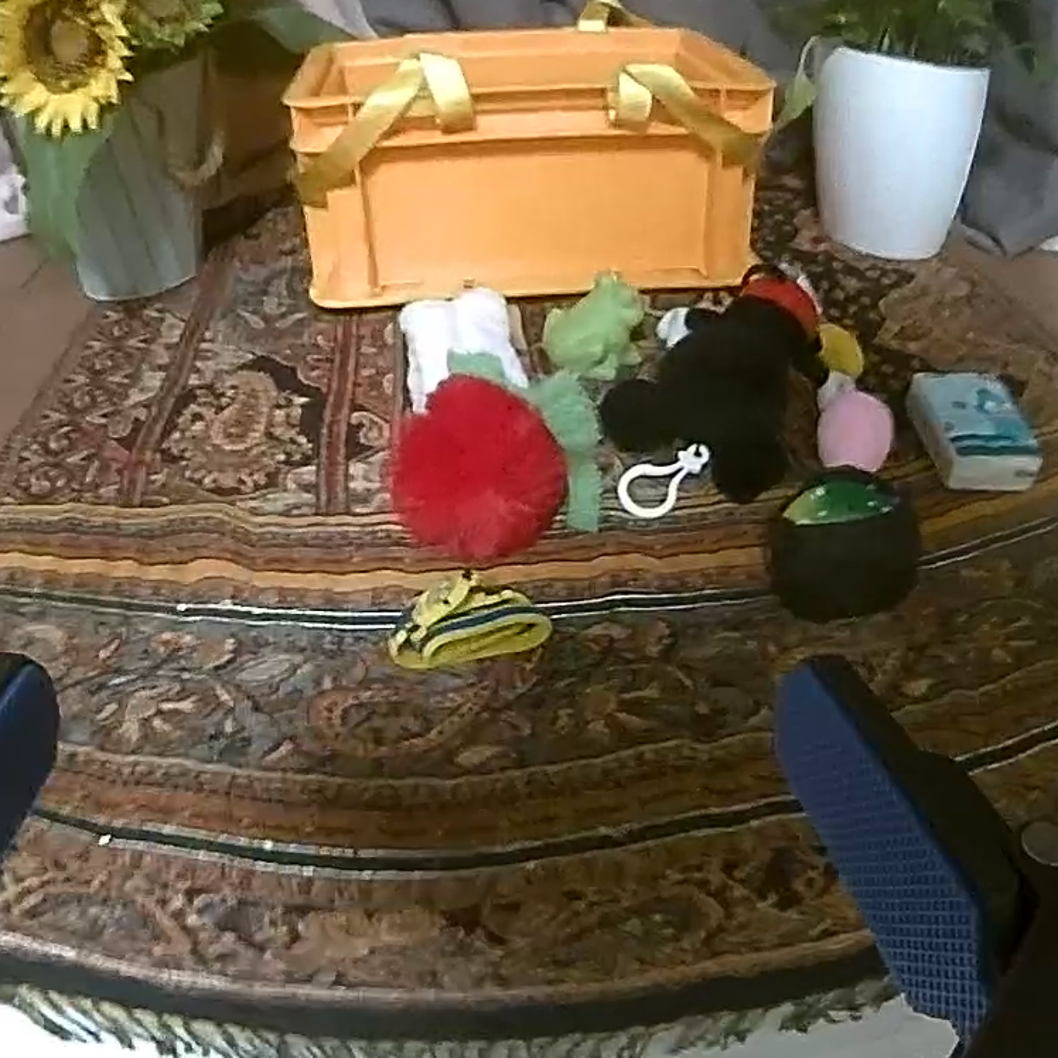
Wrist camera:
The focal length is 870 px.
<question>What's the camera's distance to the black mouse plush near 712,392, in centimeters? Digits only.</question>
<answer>39.1</answer>
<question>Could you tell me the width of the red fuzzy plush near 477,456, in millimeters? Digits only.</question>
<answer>71</answer>
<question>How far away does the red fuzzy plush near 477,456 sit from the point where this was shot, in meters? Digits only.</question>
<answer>0.339</answer>
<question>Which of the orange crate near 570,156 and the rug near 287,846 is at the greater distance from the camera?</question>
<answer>orange crate</answer>
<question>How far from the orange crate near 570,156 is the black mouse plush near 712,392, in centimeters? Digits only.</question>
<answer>18.0</answer>
